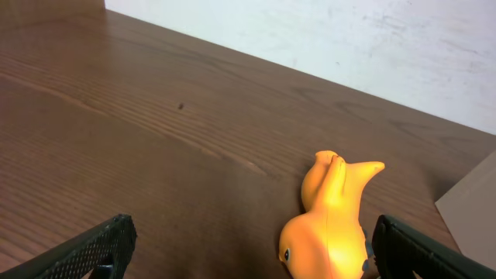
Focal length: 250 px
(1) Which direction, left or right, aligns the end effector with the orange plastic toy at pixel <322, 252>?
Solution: right
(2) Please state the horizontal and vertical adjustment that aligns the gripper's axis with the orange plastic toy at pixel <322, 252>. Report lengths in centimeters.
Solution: right 5.4 cm / down 8.3 cm
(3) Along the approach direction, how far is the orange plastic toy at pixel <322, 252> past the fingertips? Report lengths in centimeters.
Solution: 5.9 cm
